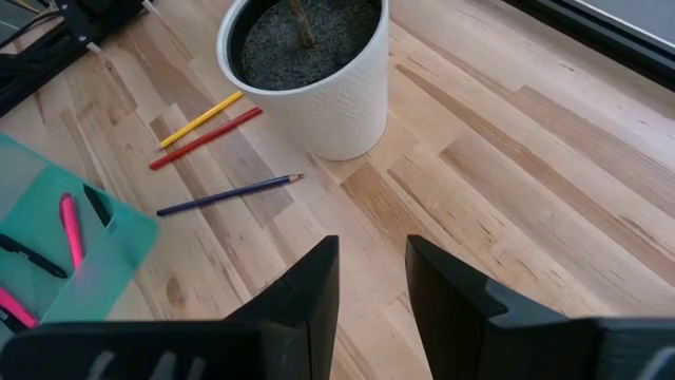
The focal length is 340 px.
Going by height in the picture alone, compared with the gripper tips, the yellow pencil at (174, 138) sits higher.
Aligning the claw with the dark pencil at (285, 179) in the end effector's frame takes 7.3 centimeters left and 6.0 centimeters down.
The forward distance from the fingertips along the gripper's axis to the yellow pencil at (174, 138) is 32.1 centimeters.
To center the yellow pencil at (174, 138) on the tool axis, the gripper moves 22.1 centimeters left and 3.2 centimeters down.
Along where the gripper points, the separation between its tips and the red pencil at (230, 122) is 31.4 centimeters.
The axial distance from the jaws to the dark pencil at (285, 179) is 24.6 centimeters.
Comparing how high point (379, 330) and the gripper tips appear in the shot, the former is lower.
